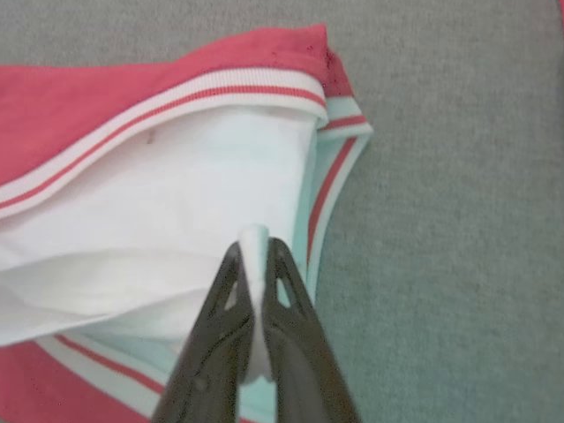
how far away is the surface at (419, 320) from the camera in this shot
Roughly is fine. Roughly 16 centimetres
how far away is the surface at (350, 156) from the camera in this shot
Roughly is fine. Roughly 18 centimetres
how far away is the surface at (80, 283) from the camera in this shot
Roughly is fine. Roughly 13 centimetres
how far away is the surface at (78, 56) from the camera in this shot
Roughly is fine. Roughly 21 centimetres
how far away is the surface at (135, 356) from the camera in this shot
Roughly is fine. Roughly 15 centimetres
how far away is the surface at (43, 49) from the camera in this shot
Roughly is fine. Roughly 22 centimetres
